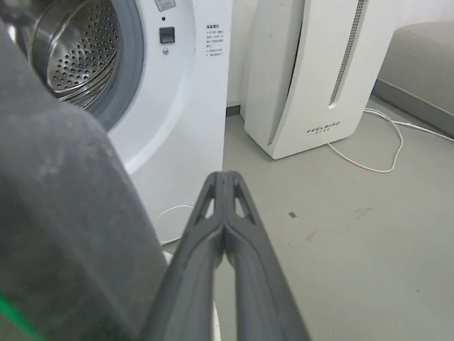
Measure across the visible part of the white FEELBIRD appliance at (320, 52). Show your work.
Real size ≈ 41.0 cm
Edge pixels: (251, 41), (381, 63)
Apparent size = sqrt((381 - 251)^2 + (63 - 41)^2) = 132 px
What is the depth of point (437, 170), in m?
0.995
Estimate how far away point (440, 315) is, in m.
0.604
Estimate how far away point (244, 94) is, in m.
1.168
